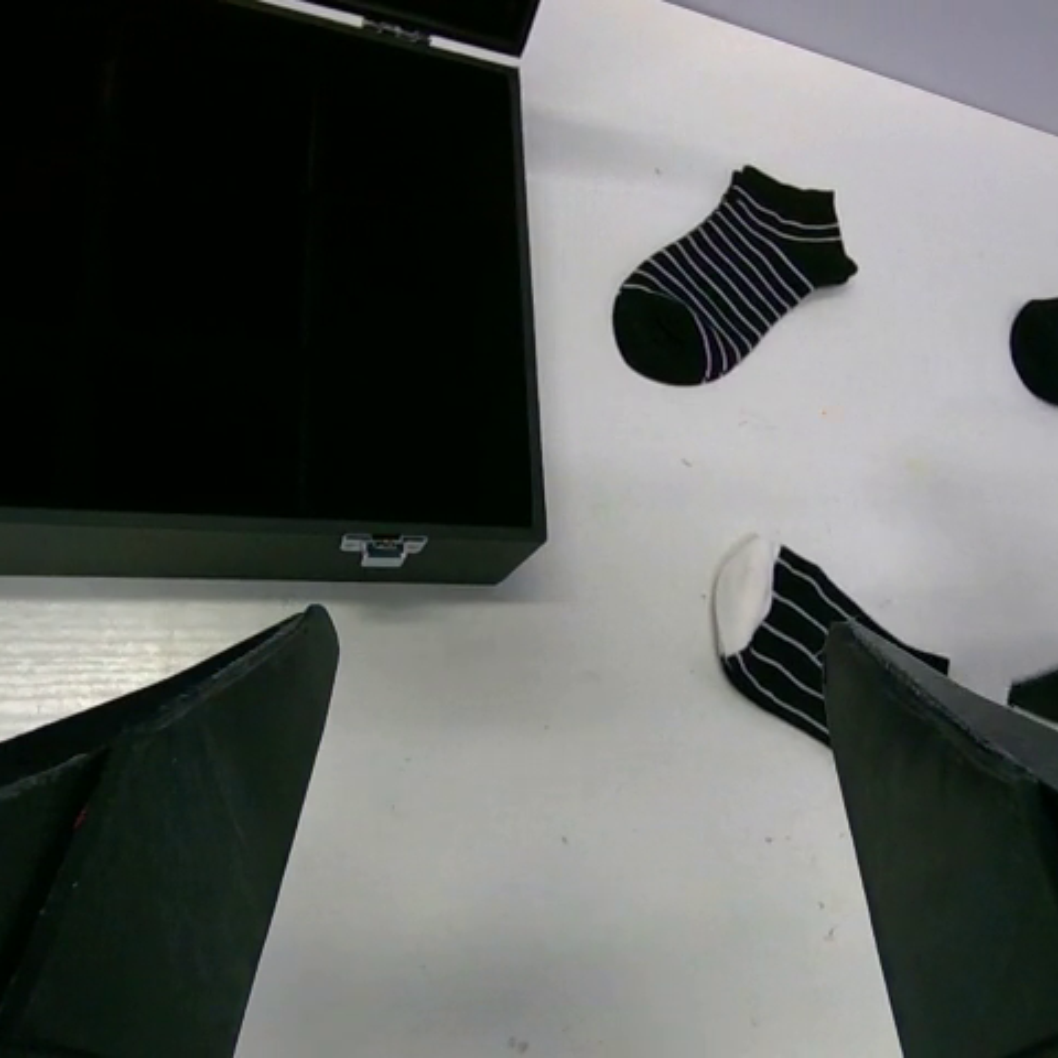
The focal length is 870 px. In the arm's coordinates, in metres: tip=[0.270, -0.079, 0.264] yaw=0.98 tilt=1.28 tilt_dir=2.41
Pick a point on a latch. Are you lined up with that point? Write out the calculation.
Latch: at (382, 552)
Where the gripper would land if lowered straight down: (361, 768)
Error right in the picture ≈ -0.010 m (as if seen from straight overhead; perspective puts the point's pixel right of the landing spot)
Error up in the picture ≈ 0.071 m
Picture right, in the arm's axes = (cos(yaw), sin(yaw)) = (cos(0.98), sin(0.98)) = (0.557, 0.830)
Picture up, in the arm's axes = (-sin(yaw), cos(yaw)) = (-0.830, 0.557)
Move = error right * picture right + error up * picture up = -0.010 * (0.557, 0.830) + 0.071 * (-0.830, 0.557) = (-0.064, 0.031) m
Goal = tip + move = (0.270, -0.079) + (-0.064, 0.031) = (0.206, -0.048) m
Length of the move = sqrt((-0.064)^2 + 0.031^2) = 0.071 m
Lined up (within 0.02 m)? 0.071 >= 0.02, so no
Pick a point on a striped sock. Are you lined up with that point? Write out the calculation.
Striped sock: at (779, 605)
Where the gripper would land if lowered straight down: (361, 768)
Error right in the picture ≈ 0.211 m
Error up in the picture ≈ 0.096 m
Picture right, in the arm's axes = (cos(yaw), sin(yaw)) = (cos(0.98), sin(0.98)) = (0.557, 0.830)
Picture up, in the arm's axes = (-sin(yaw), cos(yaw)) = (-0.830, 0.557)
Move = error right * picture right + error up * picture up = 0.211 * (0.557, 0.830) + 0.096 * (-0.830, 0.557) = (0.038, 0.229) m
Goal = tip + move = (0.270, -0.079) + (0.038, 0.229) = (0.308, 0.150) m
Length of the move = sqrt(0.038^2 + 0.229^2) = 0.232 m
Lined up (within 0.02 m)? 0.232 >= 0.02, so no
